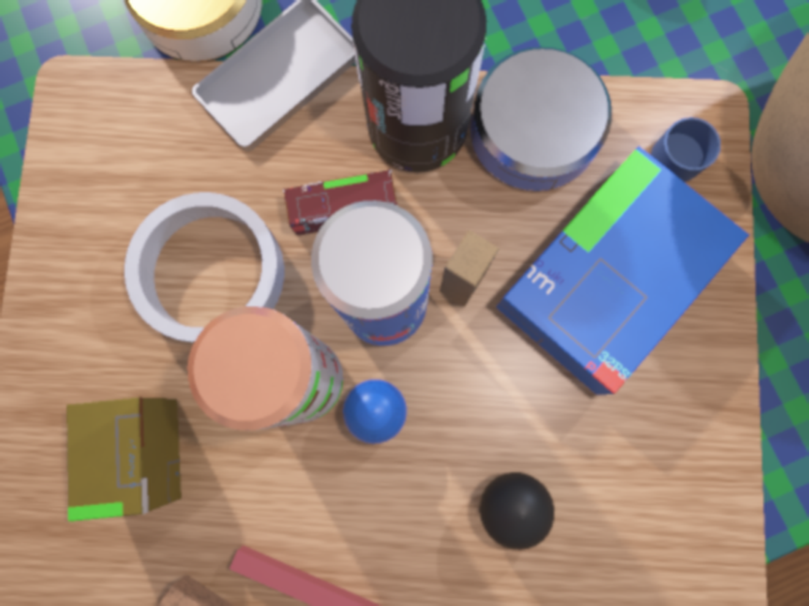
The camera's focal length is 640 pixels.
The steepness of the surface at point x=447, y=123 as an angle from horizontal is 90°.
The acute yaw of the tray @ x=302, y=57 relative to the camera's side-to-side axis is 43°.
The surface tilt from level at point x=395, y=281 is 0°.
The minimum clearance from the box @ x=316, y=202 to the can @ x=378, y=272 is 3 cm.
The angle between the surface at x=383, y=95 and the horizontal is 90°.
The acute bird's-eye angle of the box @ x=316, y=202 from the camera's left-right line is 10°.
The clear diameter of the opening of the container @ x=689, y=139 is 3 cm.
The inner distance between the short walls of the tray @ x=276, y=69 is 10 cm.
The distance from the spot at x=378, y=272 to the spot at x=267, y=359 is 6 cm.
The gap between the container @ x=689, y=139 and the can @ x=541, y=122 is 4 cm.
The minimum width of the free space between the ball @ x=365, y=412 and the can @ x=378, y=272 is 2 cm.
